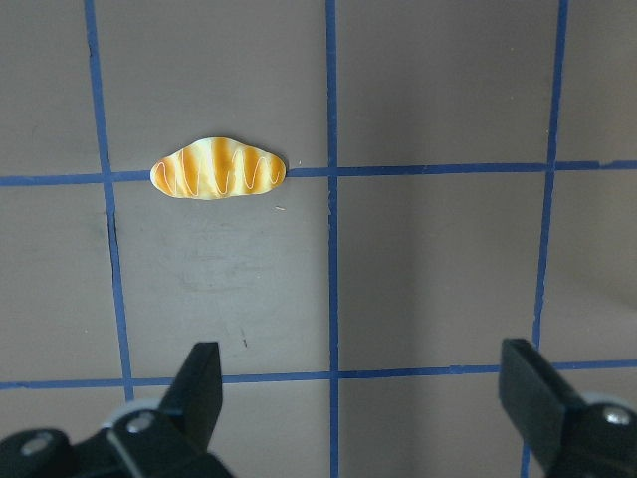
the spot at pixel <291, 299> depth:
53 cm
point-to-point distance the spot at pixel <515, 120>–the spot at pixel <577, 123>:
7 cm
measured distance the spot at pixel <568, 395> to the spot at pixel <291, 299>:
43 cm
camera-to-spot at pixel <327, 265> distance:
52 cm
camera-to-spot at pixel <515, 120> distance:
50 cm
